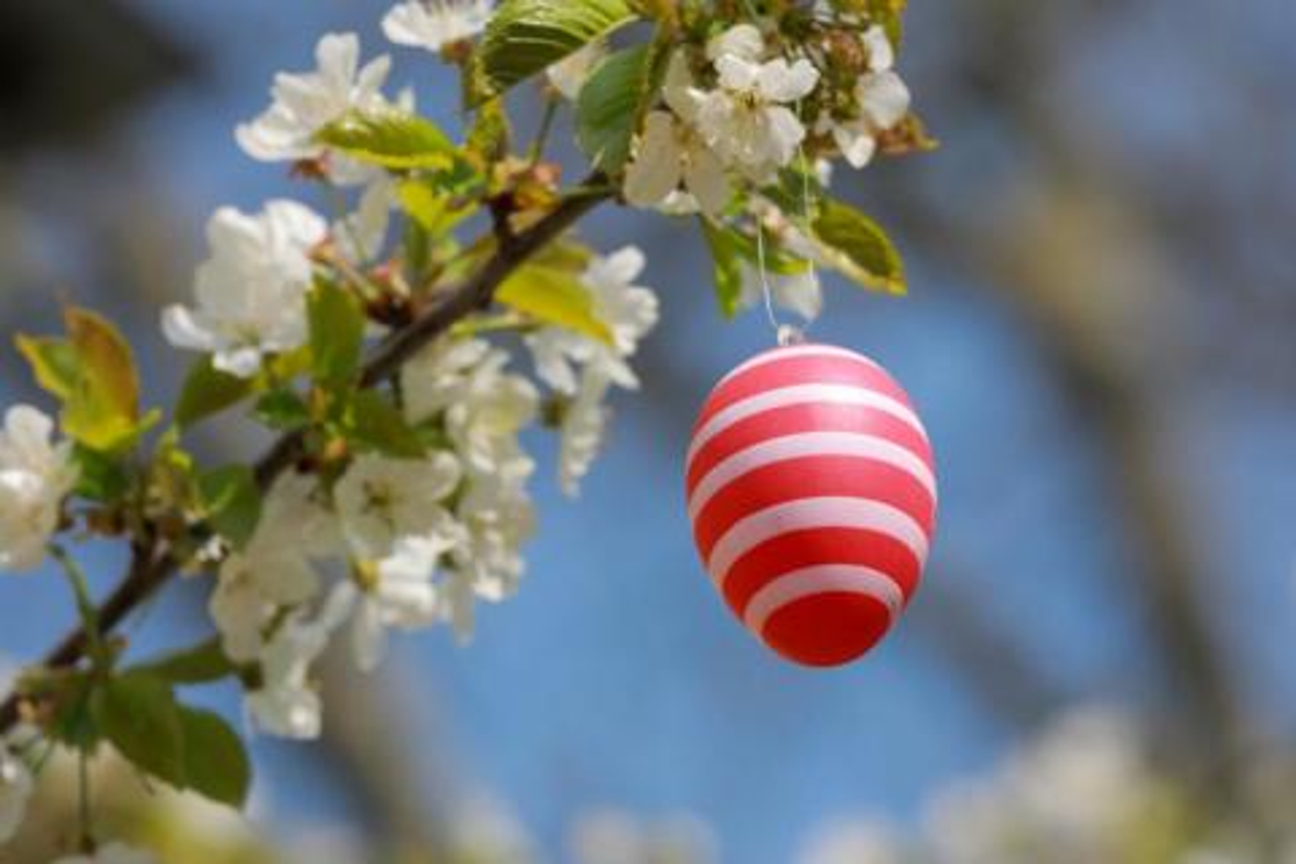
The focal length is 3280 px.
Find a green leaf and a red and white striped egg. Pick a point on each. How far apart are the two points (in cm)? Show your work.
Green leaf: pixel (171, 738), depth ~ 62.6 cm
Red and white striped egg: pixel (811, 500), depth ~ 59.0 cm
Offset across the image ~ 12.9 cm
Depth offset = 62.6 - 59.0 = 3.6 cm
Straight-line distance = sqrt(offset across the image**2 + depth offset**2) = sqrt(12.9**2 + 3.6**2) = 13.4 cm
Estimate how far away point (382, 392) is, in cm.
64.2
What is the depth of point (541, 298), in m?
0.653
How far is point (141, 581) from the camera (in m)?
0.630
